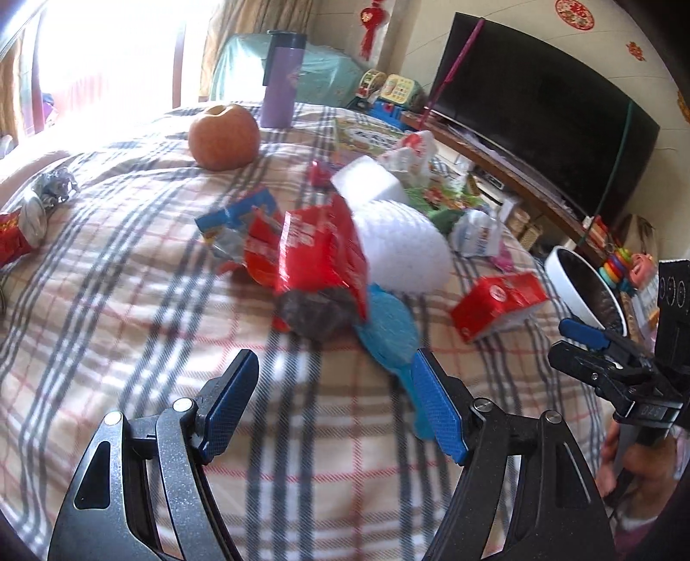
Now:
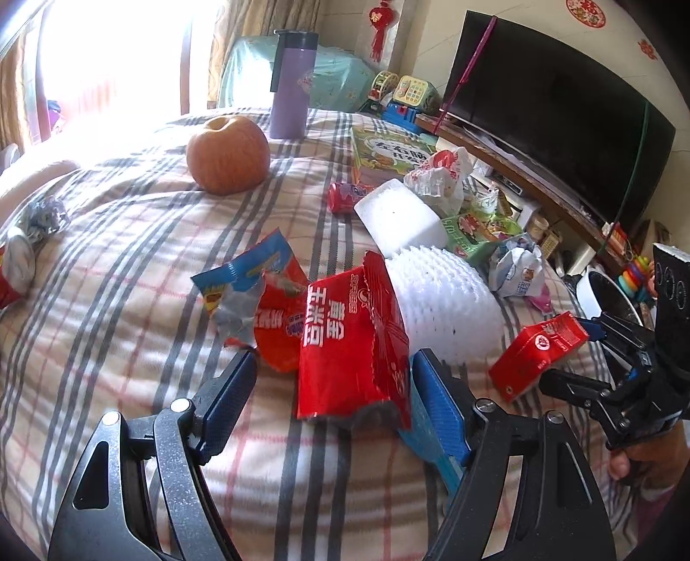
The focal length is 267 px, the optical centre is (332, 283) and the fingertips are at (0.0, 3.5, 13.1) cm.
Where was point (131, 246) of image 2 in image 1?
[139, 207]
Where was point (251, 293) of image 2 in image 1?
[242, 233]
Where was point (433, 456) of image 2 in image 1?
[395, 368]
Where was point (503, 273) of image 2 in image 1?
[462, 233]
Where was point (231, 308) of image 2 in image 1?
[225, 247]
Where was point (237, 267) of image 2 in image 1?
[231, 212]
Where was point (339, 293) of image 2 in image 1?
[311, 219]
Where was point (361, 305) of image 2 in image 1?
[328, 228]
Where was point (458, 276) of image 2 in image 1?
[411, 221]
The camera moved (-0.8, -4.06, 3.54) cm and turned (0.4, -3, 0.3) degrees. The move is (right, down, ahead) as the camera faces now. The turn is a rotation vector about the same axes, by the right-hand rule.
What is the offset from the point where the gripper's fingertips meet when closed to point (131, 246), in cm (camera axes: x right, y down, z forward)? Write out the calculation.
Match in image 1: (139, 207)
Lens distortion: too large to triangulate
Estimated depth ≈ 17.8 cm
Right of the camera ≈ -17.1 cm
Down from the camera ≈ -3.2 cm
From the fingertips = (right, down, depth) − fingertips = (-17.1, -3.2, 17.8) − (0.0, 3.5, 13.1) = (-17.1, -6.7, 4.7) cm
Would closing now pinch that exact spot? no
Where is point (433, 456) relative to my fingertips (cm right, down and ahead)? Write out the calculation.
Match in image 1: (395, 368)
Lens distortion: too large to triangulate
Estimated depth ≈ 11.1 cm
Right of the camera ≈ 5.3 cm
Down from the camera ≈ 9.1 cm
From the fingertips = (right, down, depth) − fingertips = (5.3, 9.1, 11.1) − (0.0, 3.5, 13.1) = (5.3, 5.6, -2.0) cm
Would closing now pinch that exact spot? no
